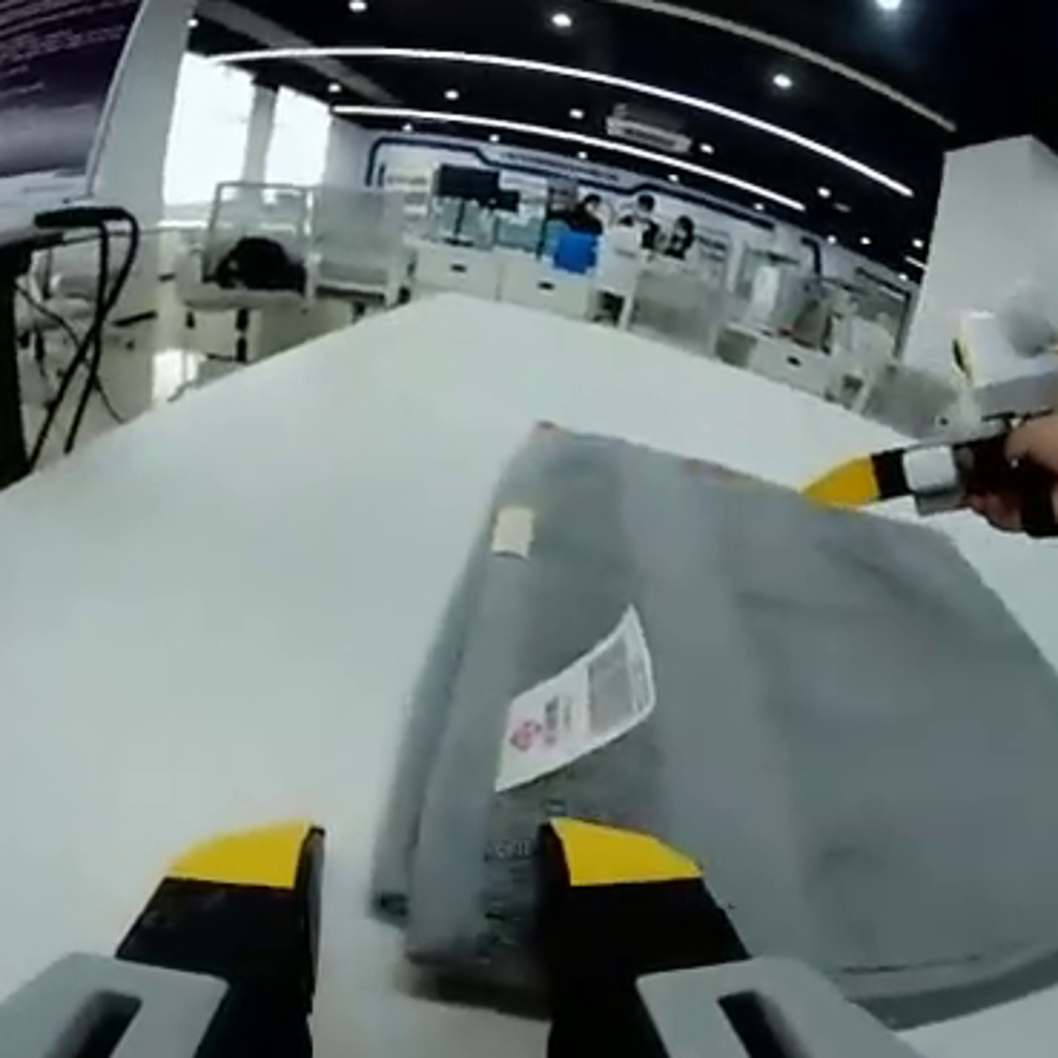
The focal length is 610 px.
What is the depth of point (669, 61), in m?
3.453
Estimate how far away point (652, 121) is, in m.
4.905
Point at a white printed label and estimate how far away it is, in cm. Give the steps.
Position in the image: (577, 701)
Endpoints: (498, 772), (649, 655)
Size in the image = √((649 − 498)² + (772 − 655)²) = 191 px
True size ≈ 4.7 cm
Distance = focal length × true size ÷ size in the image = 610 × 4.7 ÷ 191 = 15.0 cm
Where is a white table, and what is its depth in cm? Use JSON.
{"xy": [133, 629], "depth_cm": 17.3}
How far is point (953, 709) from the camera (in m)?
0.204
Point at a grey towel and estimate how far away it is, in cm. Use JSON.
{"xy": [821, 686], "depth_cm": 20.6}
